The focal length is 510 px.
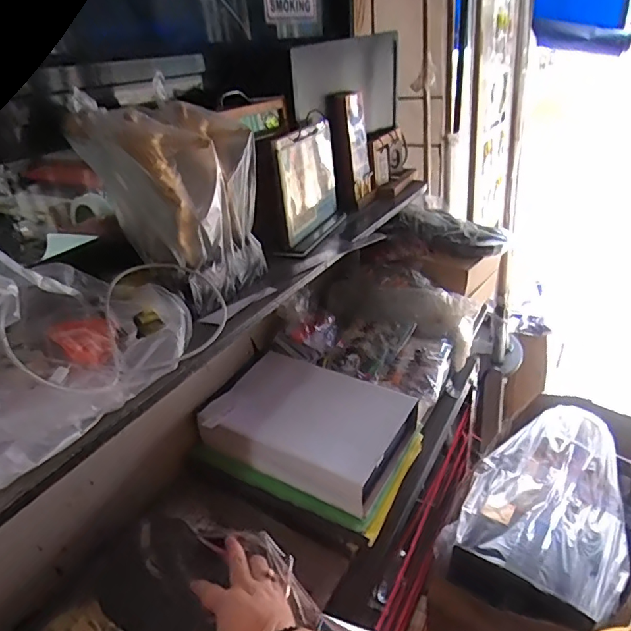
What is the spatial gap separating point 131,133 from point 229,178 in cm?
14.3

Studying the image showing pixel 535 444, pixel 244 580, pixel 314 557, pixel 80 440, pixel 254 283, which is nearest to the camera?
pixel 80 440

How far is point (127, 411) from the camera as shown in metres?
0.520

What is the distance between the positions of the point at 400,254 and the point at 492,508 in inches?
21.34

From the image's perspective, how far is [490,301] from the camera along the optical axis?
4.272 ft

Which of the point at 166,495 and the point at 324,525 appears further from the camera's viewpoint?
the point at 166,495

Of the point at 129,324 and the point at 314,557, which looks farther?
the point at 314,557

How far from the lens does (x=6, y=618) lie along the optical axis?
58.6 centimetres

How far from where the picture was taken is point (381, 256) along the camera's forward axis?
1126mm

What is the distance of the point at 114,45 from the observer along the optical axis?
922mm

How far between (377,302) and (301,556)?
54.7 centimetres

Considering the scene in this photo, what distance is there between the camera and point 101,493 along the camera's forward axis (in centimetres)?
67.8

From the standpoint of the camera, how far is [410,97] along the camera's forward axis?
1.275 m

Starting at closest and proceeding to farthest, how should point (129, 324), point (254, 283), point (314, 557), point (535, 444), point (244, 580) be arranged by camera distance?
point (244, 580), point (129, 324), point (314, 557), point (254, 283), point (535, 444)

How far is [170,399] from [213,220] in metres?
0.285

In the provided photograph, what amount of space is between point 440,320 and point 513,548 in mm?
417

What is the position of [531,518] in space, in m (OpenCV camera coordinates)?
(0.378, 0.355, 0.888)

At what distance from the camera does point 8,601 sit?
588 mm

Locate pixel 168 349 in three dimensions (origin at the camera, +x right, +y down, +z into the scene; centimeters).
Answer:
(-16.3, 3.8, 56.1)

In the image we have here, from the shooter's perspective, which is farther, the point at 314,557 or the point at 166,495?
the point at 166,495

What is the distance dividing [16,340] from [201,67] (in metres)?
0.628

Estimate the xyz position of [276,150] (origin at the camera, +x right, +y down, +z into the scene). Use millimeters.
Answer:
(-61, -259, 796)

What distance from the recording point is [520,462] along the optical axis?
1.028 metres
